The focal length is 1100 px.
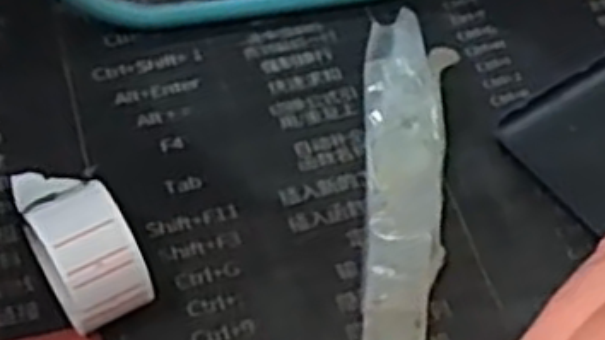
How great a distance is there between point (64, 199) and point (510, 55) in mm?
161

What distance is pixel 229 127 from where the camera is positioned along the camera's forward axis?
360 millimetres

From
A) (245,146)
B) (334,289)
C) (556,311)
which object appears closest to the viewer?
(556,311)

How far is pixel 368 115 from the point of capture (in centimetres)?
35.5

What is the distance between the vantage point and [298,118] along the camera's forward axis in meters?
0.361

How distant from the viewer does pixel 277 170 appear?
0.349 metres

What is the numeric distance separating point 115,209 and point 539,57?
6.34 inches

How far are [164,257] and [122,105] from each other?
63 mm

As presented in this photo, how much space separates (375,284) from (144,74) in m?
0.113

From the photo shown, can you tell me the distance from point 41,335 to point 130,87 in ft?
0.312

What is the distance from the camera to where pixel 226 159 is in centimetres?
35.3

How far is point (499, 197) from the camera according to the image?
13.39 inches

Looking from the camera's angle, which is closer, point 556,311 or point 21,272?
point 556,311

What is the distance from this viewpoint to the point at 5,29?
38.9 centimetres

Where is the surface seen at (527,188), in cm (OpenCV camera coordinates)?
(7.1, 0.6, 34.2)

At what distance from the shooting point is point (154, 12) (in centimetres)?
37.9

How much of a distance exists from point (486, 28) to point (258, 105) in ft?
0.281

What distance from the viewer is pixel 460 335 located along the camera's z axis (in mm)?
313

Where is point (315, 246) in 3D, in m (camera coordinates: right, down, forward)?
(0.004, 0.023, 0.331)

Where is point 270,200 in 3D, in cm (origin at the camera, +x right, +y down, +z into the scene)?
(-1.0, 1.0, 34.2)

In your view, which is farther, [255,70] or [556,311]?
[255,70]

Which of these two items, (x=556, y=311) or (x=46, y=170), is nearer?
(x=556, y=311)

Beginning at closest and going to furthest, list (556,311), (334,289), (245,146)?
1. (556,311)
2. (334,289)
3. (245,146)
